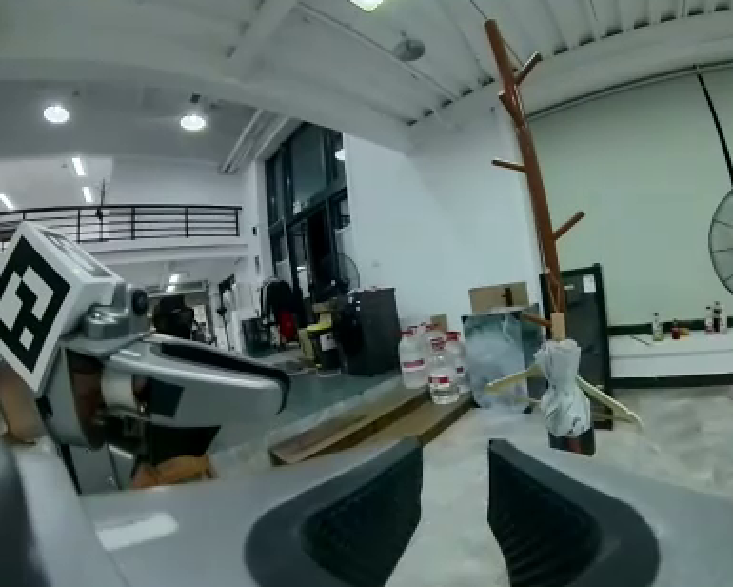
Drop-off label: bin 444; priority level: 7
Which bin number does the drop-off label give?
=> Bin 444
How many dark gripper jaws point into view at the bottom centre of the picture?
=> There are two dark jaws.
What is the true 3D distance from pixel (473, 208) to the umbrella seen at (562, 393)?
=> about 2.37 m
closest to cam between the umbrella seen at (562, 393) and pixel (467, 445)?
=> the umbrella seen at (562, 393)
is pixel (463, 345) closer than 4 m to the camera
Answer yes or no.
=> yes
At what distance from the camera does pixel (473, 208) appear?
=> about 2.55 m
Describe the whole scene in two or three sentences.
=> A wide-angle view shows a bright indoor space with white walls, a high ceiling and a railed upper level. Dark gripper jaws are at the bottom, and a silver robotic part with a black-and-white marker is on the left. Further back are clear plastic bottles, boxes and a tall brown wooden stand with short branches.
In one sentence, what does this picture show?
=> It shows a robot gripper's view of a large white-walled room with robot hardware up close and assorted items on the floor beyond.
